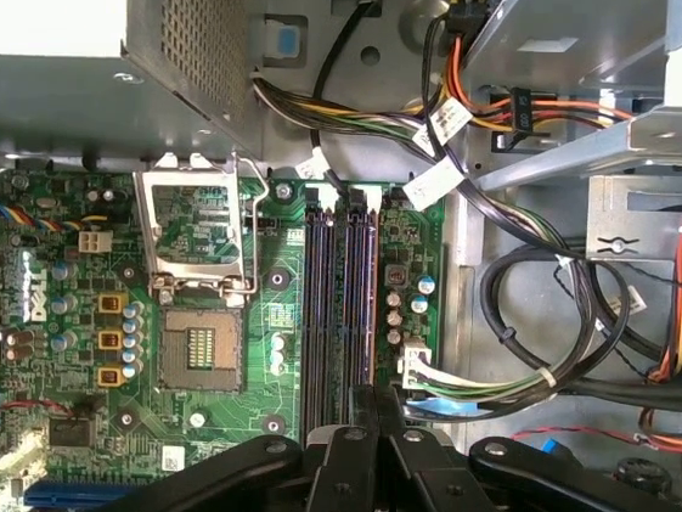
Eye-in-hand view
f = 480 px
farthest of the processor socket seen at (199, 320) and the spot at (461, 40) = the processor socket seen at (199, 320)
the spot at (579, 201) depth (from camera) = 24.6 cm
distance from camera to the spot at (345, 358) = 23.6 cm
direct distance the processor socket seen at (199, 320)–the spot at (345, 358) = 7.5 cm
the spot at (553, 213) camera depth = 24.7 cm
point-to-point distance the spot at (461, 40)–the spot at (293, 35) = 9.4 cm
distance camera to the spot at (293, 35) = 24.3 cm
sensor-to-spot at (482, 336) distance = 25.3 cm
